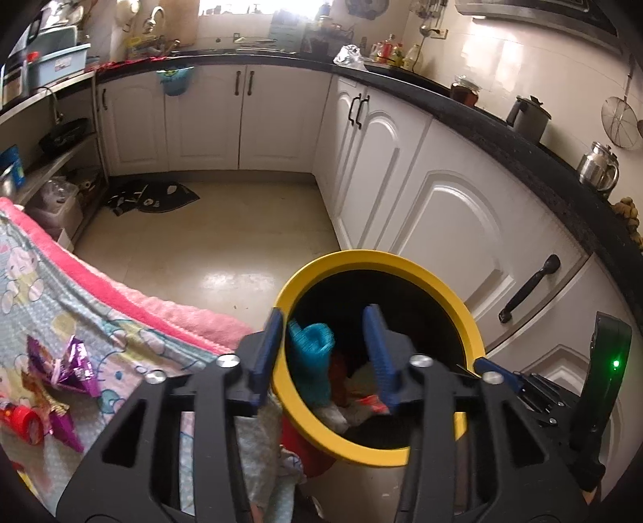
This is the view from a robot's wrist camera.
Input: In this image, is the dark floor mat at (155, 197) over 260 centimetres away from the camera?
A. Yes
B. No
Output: B
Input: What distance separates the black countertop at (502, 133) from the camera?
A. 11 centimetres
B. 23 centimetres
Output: B
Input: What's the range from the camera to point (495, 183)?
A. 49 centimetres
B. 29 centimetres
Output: B
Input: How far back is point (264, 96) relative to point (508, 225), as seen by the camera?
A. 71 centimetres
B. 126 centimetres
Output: A
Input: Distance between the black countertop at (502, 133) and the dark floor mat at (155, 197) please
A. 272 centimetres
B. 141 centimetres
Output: B
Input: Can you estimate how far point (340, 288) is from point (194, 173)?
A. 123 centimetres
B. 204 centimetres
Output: A
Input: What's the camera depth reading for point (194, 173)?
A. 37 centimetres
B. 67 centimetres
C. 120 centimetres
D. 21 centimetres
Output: C
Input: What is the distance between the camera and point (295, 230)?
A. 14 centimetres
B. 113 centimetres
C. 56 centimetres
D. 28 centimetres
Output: B
